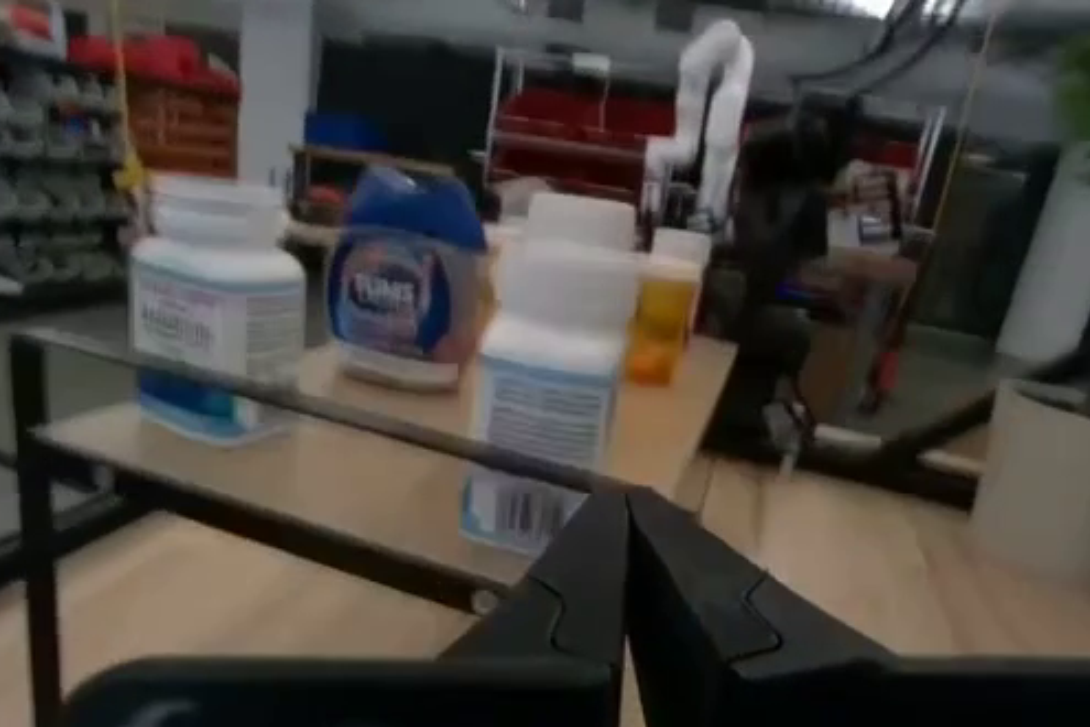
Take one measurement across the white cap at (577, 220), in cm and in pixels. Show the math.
True size ≈ 4.0 cm
Endpoints: (530, 214), (632, 228)
Size in the image = sqrt((632 - 530)^2 + (228 - 214)^2) = 103 px
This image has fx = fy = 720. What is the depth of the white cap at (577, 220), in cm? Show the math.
Distance = focal length * true size / size in the image = 720 * 4.0 / 103 = 28.0 cm
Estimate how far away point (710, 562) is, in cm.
7.9
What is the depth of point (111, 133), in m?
3.544
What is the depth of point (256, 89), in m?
4.567
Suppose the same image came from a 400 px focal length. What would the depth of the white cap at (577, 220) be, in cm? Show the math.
Distance = focal length * true size / size in the image = 400 * 4.0 / 103 = 15.5 cm
